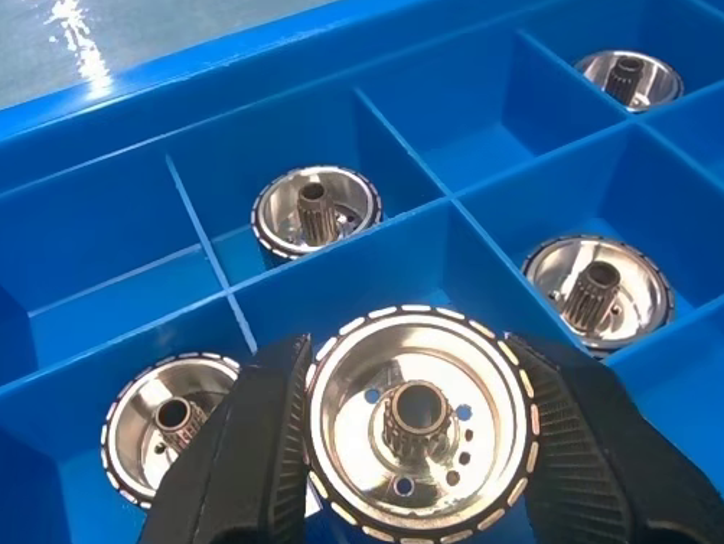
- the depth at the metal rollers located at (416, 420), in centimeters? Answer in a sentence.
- From the lens, the metal rollers located at (416, 420) is about 9.4cm away.
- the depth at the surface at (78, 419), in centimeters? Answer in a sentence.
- From the lens, the surface at (78, 419) is about 12.6cm away.
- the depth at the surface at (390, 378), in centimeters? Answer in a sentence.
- From the lens, the surface at (390, 378) is about 10.1cm away.
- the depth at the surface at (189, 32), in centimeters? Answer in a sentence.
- From the lens, the surface at (189, 32) is about 27.9cm away.
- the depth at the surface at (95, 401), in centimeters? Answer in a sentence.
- From the lens, the surface at (95, 401) is about 12.6cm away.
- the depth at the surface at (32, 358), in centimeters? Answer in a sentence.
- From the lens, the surface at (32, 358) is about 14.6cm away.
